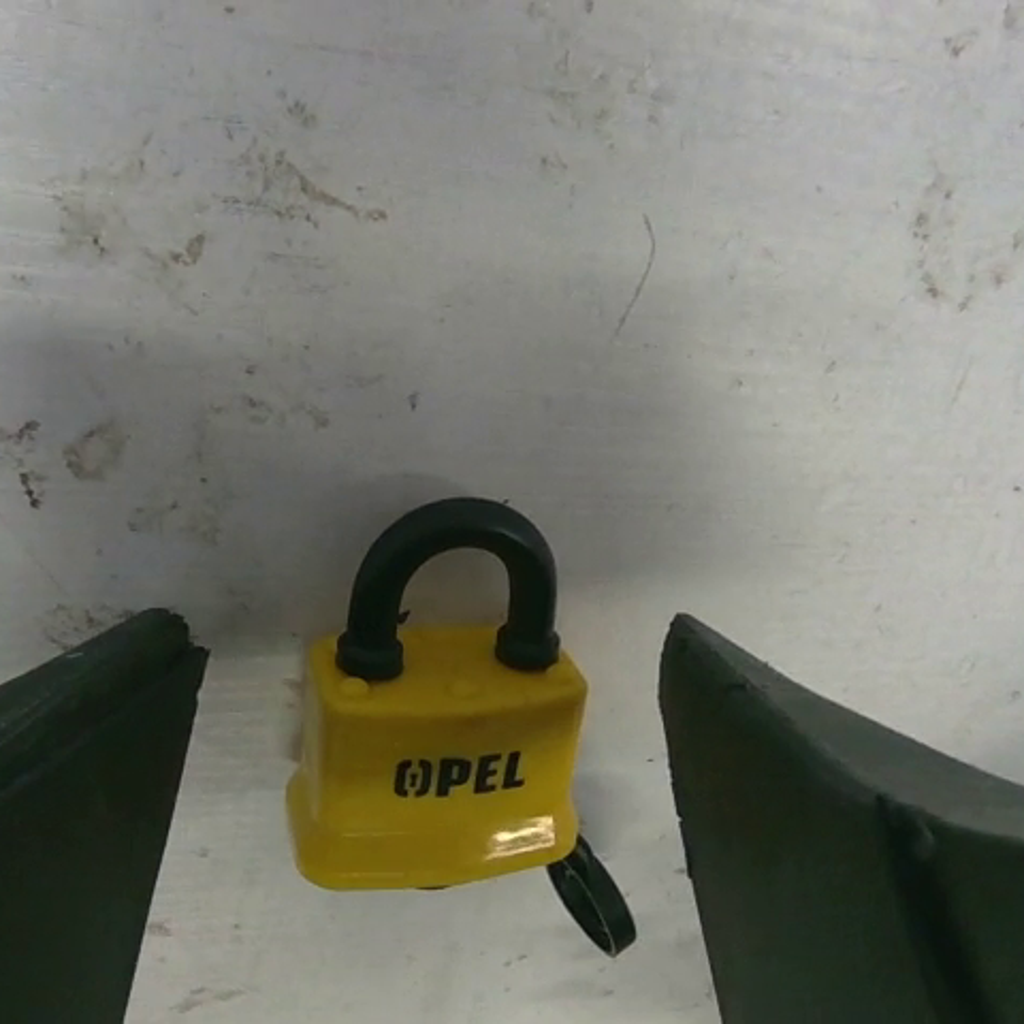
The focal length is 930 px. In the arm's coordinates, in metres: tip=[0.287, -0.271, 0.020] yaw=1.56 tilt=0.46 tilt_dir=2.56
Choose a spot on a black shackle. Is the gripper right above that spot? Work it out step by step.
Black shackle: at (457, 523)
Where the gripper would land: (417, 628)
Offset right in the image ≈ 0.006 m
Offset up in the image ≈ 0.019 m
Image right, in the arm's axes = (cos(yaw), sin(yaw)) = (cos(1.56), sin(1.56)) = (0.011, 1.000)
Image up, in the arm's axes = (-sin(yaw), cos(yaw)) = (-1.000, 0.011)
Move = offset right · image right + offset up · image up = 0.006 · (0.011, 1.000) + 0.019 · (-1.000, 0.011) = (-0.019, 0.006) m
Goal = tip + move = (0.287, -0.271) + (-0.019, 0.006) = (0.268, -0.265) m
Distance to move = √((-0.019)² + 0.006²) = 0.01992 m
Lined up (within 0.02 m)? 0.01992 < 0.02, so yes
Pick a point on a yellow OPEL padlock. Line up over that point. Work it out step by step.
Yellow OPEL padlock: at (444, 705)
Where the gripper would land: (417, 628)
Offset right in the image ≈ 0.000 m
Offset up in the image ≈ -0.004 m
Image right, in the arm's axes = (cos(yaw), sin(yaw)) = (cos(1.56), sin(1.56)) = (0.011, 1.000)
Image up, in the arm's axes = (-sin(yaw), cos(yaw)) = (-1.000, 0.011)
Move = offset right · image right + offset up · image up = 0.000 · (0.011, 1.000) + (-0.004) · (-1.000, 0.011) = (0.004, 0.000) m
Goal = tip + move = (0.287, -0.271) + (0.004, 0.000) = (0.291, -0.271) m
Distance to move = √(0.004² + 0.000²) = 0.004 m
Lined up before the move (within 0.02 m)? 0.004 < 0.02, so yes
